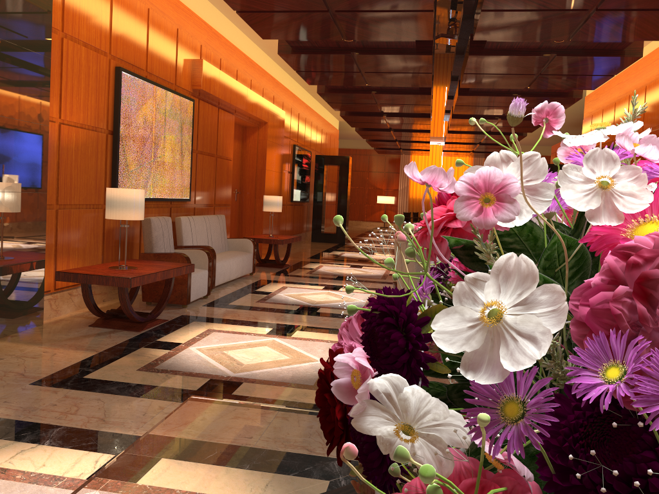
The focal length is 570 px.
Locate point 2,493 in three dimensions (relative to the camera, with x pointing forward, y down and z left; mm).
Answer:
(2341, 1104, 1343)

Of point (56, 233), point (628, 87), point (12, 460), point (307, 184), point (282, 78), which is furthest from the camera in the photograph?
point (307, 184)

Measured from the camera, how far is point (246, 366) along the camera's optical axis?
13.9ft

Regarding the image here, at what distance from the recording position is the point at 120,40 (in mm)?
6245

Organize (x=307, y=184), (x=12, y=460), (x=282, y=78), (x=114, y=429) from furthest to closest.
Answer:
(x=307, y=184) > (x=282, y=78) > (x=114, y=429) > (x=12, y=460)

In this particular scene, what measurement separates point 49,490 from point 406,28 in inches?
227

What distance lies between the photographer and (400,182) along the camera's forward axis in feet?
89.4

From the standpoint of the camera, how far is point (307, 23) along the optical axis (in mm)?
6587

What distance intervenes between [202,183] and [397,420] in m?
8.60

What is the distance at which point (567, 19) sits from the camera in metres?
5.99

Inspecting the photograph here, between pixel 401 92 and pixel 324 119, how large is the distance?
26.0 ft

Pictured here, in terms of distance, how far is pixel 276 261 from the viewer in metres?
10.0

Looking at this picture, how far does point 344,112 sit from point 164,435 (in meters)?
12.9

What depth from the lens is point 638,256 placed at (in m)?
0.35

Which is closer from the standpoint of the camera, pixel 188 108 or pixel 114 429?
pixel 114 429

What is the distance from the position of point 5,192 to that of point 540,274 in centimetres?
502

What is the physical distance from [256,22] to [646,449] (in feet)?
22.6

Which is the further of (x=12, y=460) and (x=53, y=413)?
(x=53, y=413)

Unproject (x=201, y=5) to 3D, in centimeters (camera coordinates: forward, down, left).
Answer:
(841, -323, 189)

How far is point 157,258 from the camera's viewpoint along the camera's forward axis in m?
6.19

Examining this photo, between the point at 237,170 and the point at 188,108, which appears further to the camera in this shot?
the point at 237,170

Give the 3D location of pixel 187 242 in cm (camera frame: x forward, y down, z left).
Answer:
(748, 24, 186)

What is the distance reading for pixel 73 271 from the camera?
194 inches
